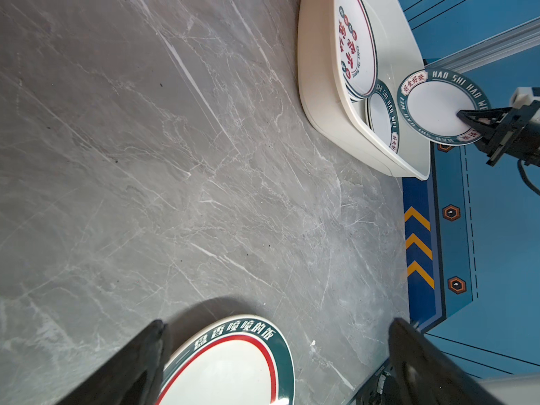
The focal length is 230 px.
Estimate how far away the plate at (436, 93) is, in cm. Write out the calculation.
Real size ≈ 14.1 cm
Edge pixels: (430, 139), (453, 71)
Size in pixels = √((453 − 430)² + (139 − 71)²) = 72 px
Depth = focal length × real size ÷ size in pixels = 230 × 14.1 ÷ 72 = 45.0 cm
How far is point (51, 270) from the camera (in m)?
0.16
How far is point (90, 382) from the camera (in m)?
0.06
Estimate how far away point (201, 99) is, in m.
0.25
